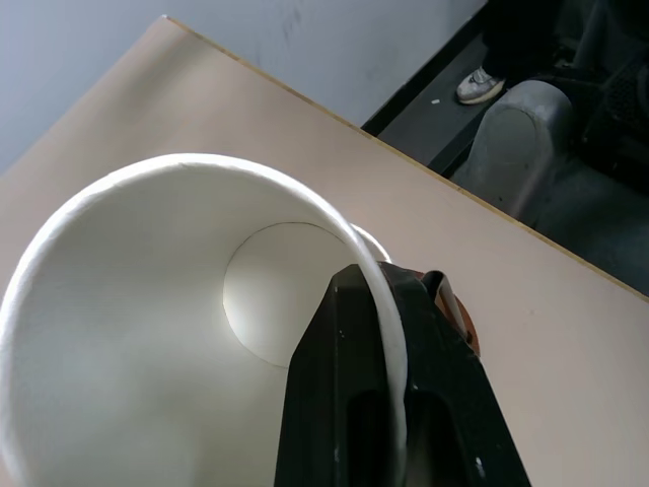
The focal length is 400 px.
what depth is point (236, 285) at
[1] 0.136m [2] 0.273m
[1] 0.136m
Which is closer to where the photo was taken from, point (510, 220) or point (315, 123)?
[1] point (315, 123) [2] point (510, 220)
[2] point (510, 220)
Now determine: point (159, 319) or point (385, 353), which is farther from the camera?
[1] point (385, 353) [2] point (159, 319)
[2] point (159, 319)
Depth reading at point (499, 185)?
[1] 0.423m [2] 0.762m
[1] 0.423m
